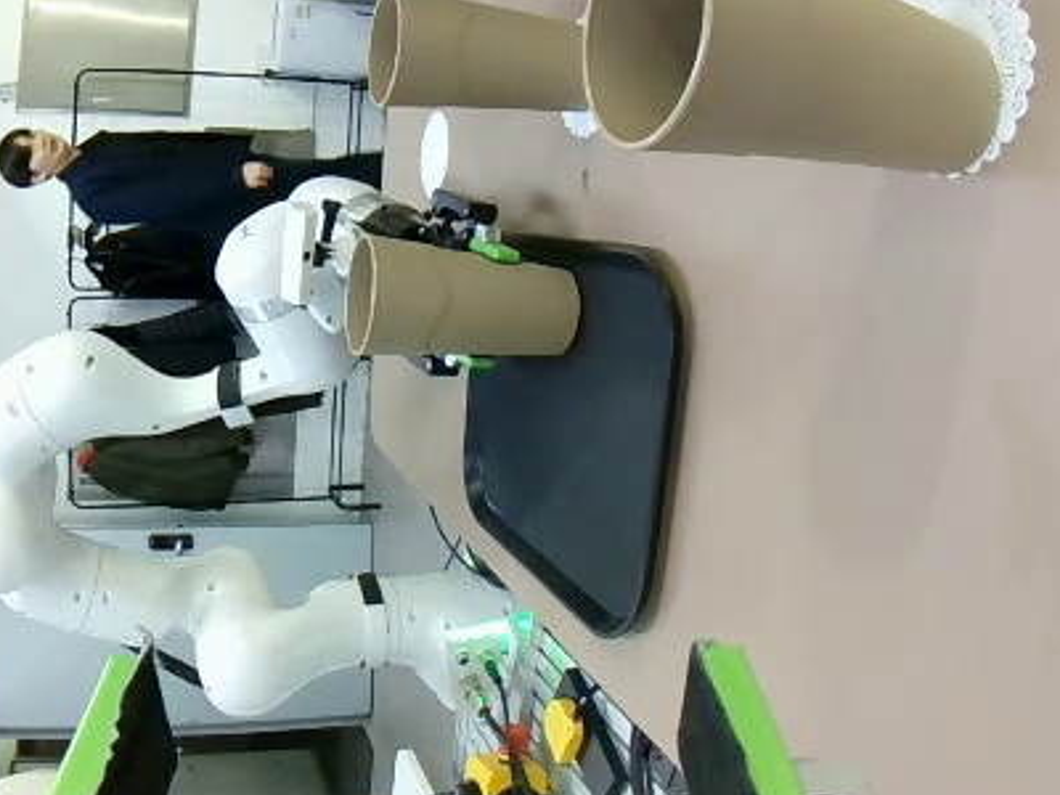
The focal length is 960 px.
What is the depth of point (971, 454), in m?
0.346
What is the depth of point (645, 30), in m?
0.346
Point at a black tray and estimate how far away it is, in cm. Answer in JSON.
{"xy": [568, 433], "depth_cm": 71.8}
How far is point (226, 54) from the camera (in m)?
4.072
